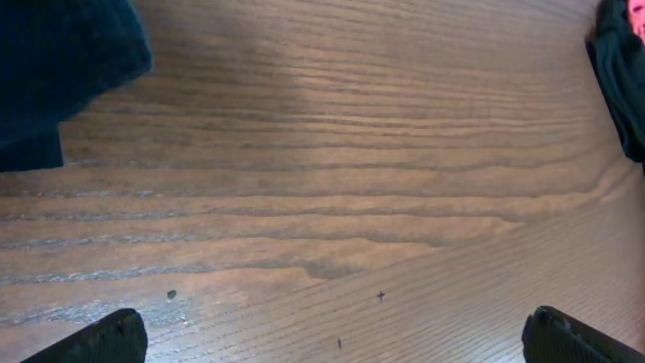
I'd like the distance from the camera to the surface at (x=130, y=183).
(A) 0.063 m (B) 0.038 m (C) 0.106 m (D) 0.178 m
D
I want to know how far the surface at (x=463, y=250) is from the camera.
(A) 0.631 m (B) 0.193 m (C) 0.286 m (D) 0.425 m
C
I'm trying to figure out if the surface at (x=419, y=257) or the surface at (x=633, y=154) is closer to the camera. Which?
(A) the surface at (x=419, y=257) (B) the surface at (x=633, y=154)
A
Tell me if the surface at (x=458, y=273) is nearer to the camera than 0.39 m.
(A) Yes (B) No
A
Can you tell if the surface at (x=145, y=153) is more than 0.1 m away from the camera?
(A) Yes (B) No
A
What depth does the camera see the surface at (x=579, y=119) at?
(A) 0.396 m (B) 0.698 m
A
